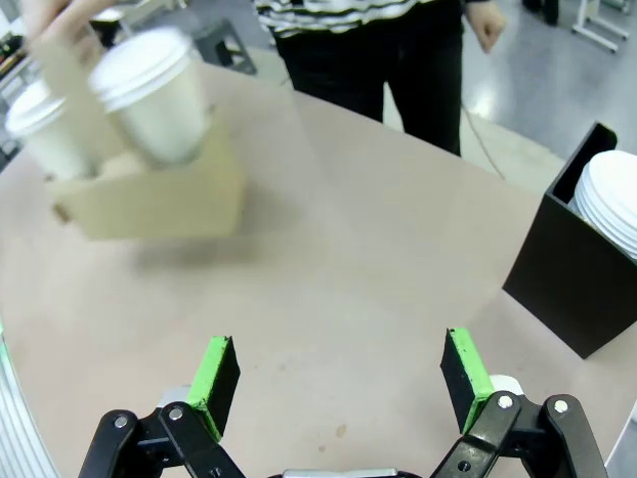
### Say the depth of the surface at (597,20). Report lengths in cm. Number only.
180.9

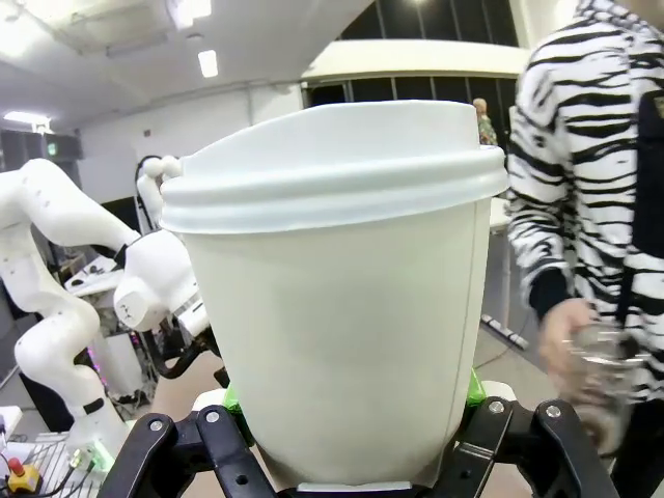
### Say the depth of the lidded cup @ (342,289). Report lengths in cm. Number only.
6.5

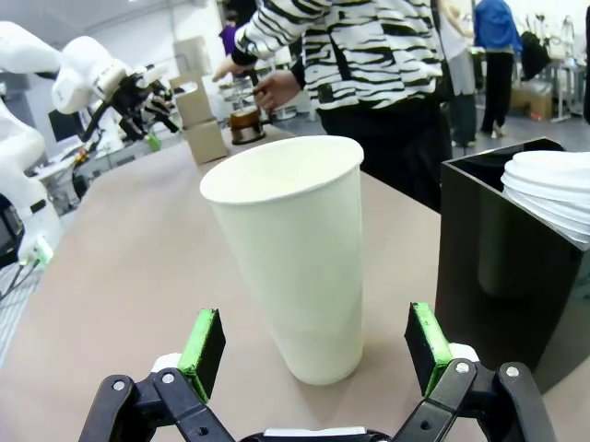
### Say the depth of the surface at (29,339). Report lengths in cm. Number only.
32.9

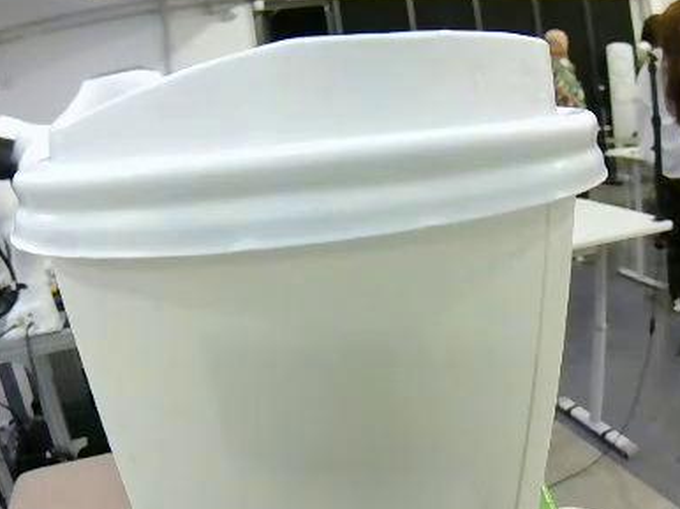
### Say the depth of the surface at (620,444). Report lengths in cm. Number only.
211.3

